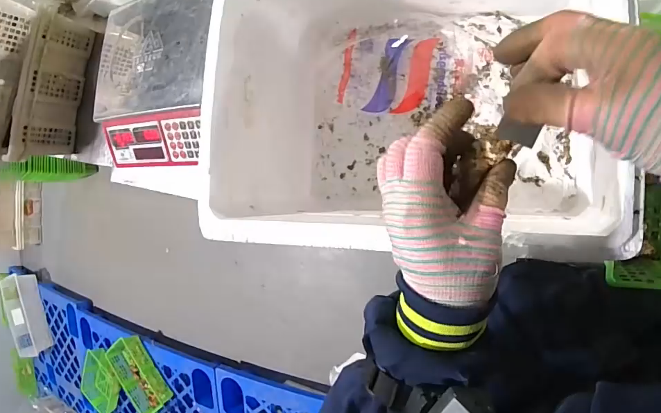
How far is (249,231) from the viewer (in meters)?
0.415

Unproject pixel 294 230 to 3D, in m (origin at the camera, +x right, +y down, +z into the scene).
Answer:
(-0.035, 0.023, 0.409)

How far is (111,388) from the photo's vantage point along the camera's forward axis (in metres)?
1.698

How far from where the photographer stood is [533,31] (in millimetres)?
216

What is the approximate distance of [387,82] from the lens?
1.889 feet

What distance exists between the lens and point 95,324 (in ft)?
5.763

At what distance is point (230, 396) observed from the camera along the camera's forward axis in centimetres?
149.8

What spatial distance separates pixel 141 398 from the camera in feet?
5.317

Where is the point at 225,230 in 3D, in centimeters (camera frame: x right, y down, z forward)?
(-10.7, 2.3, 42.5)

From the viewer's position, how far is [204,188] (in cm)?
42.7

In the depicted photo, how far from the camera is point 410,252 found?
0.248 m

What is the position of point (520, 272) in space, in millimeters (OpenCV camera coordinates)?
(240, 85, 504)
